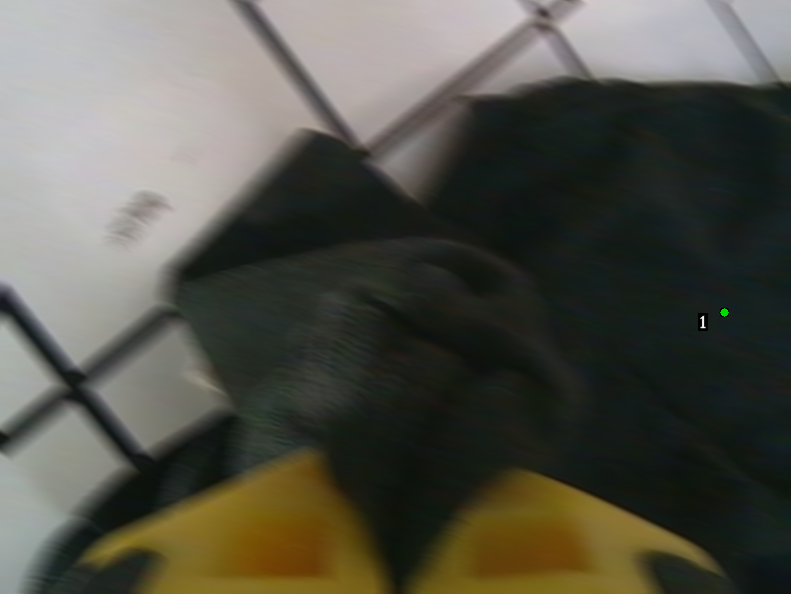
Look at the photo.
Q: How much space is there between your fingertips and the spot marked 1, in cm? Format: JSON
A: {"answer_cm": 20.8}
